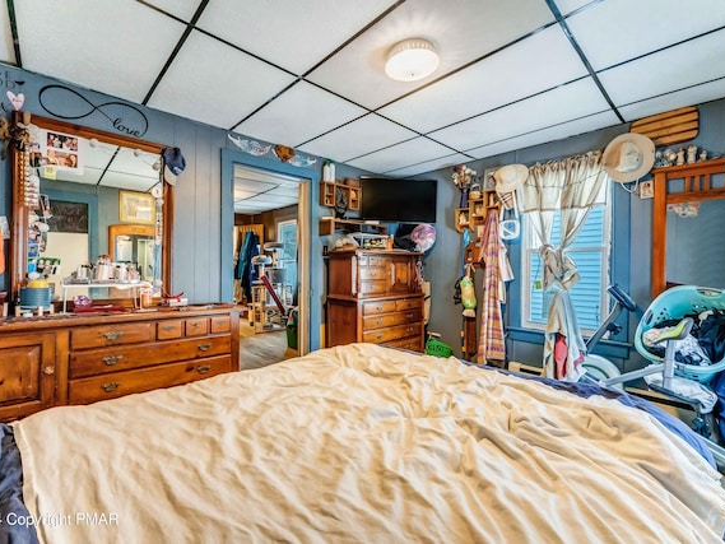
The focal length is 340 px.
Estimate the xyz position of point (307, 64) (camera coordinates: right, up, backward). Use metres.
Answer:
(-0.33, 1.25, -2.04)

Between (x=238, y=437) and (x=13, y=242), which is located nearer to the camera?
(x=238, y=437)

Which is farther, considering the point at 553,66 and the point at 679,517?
the point at 553,66

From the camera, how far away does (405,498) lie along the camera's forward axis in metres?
0.76

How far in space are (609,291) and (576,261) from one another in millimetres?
562

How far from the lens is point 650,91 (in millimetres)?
2336

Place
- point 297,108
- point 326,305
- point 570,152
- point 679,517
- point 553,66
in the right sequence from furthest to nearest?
point 326,305, point 570,152, point 297,108, point 553,66, point 679,517

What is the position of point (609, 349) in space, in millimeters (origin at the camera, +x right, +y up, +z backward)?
(2162, -680, -2953)

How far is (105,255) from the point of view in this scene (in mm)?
2559

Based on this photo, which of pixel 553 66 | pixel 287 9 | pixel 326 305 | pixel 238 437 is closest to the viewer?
pixel 238 437

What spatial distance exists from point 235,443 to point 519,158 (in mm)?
3620

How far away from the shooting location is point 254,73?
2.14m

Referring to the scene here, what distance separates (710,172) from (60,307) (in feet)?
15.7

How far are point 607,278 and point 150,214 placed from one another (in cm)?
395

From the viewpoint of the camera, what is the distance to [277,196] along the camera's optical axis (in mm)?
5781

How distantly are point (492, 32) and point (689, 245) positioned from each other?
2263 millimetres

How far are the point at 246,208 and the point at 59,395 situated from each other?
519 centimetres

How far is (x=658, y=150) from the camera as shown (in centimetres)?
273

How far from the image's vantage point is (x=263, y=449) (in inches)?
37.8

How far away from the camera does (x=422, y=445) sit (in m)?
0.97

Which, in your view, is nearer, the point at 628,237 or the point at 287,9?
the point at 287,9

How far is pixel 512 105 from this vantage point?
2.53m

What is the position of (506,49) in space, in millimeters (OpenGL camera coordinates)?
(809, 1252, -1897)
